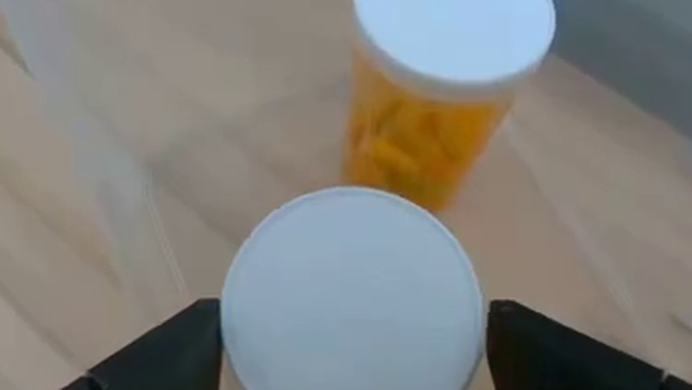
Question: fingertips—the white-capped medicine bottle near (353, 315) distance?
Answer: 0.3 inches.

